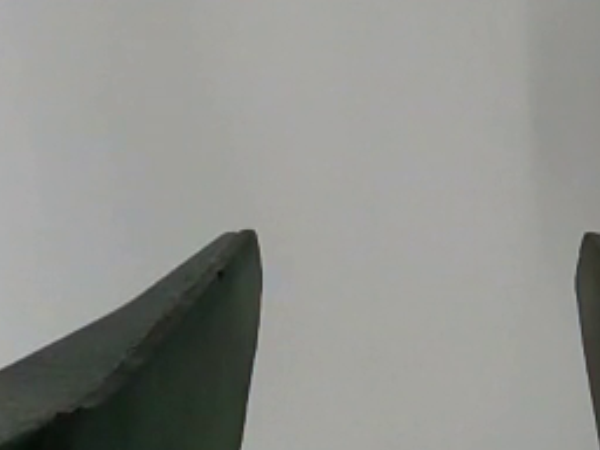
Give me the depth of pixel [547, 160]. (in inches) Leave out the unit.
10.3

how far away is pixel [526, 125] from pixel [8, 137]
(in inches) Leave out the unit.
13.6

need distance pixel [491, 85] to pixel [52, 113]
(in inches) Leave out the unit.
11.0

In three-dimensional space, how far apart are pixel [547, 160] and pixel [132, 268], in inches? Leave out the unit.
9.2

